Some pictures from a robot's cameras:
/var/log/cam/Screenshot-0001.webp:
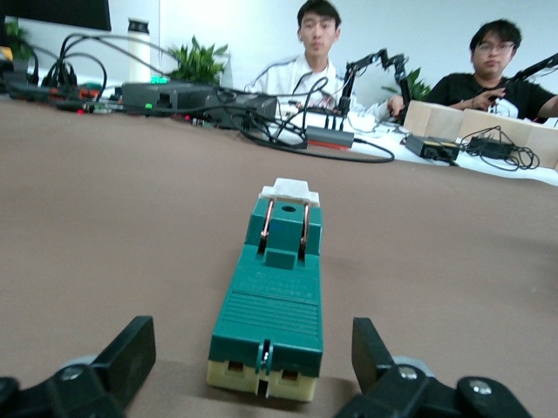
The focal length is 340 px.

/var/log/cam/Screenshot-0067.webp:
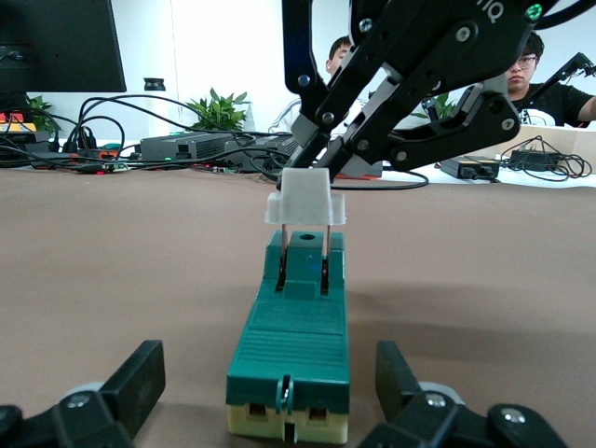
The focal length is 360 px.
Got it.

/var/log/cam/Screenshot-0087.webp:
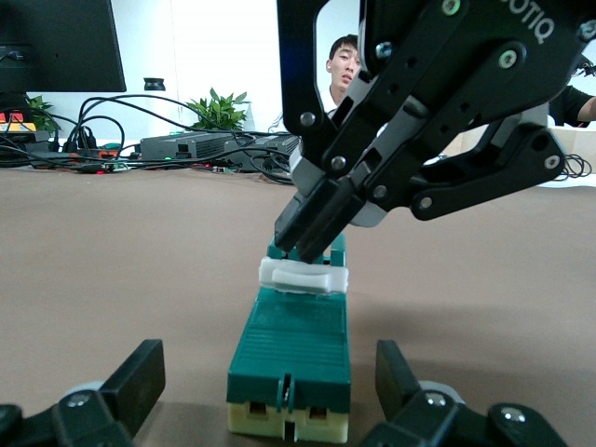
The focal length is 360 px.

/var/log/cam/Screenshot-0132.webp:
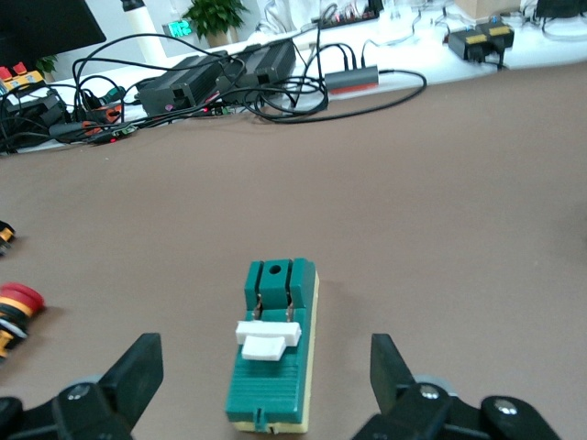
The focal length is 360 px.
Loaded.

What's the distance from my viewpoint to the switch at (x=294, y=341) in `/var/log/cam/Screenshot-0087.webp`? 143 mm
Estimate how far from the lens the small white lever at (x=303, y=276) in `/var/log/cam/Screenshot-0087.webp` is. 165 mm
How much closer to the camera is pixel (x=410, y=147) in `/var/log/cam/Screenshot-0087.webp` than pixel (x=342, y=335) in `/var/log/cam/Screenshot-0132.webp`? 117 mm
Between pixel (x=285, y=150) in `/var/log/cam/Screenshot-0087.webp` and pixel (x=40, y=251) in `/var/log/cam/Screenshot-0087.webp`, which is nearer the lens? pixel (x=40, y=251) in `/var/log/cam/Screenshot-0087.webp`
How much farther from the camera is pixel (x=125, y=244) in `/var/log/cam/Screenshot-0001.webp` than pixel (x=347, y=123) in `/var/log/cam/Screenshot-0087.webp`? 100 mm
